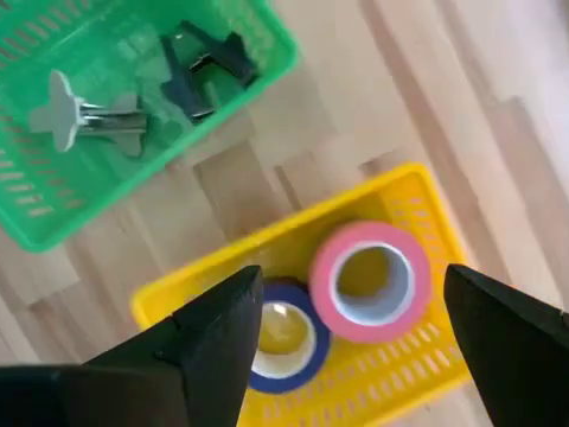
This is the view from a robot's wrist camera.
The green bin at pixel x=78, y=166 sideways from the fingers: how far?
Left: 15.2 cm
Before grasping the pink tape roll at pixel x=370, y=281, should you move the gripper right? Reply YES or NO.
YES
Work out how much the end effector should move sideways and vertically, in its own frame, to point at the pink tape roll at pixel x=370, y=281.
Right: 1.9 cm, down: 6.6 cm
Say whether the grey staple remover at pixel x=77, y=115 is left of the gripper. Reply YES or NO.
YES
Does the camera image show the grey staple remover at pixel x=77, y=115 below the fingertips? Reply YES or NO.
NO
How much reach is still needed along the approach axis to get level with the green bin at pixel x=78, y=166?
12.0 cm
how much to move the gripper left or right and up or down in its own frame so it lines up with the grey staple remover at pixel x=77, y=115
Left: 12.3 cm, up: 3.7 cm
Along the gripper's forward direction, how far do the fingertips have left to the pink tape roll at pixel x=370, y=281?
11.1 cm
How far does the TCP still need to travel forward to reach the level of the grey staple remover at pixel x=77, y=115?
8.3 cm
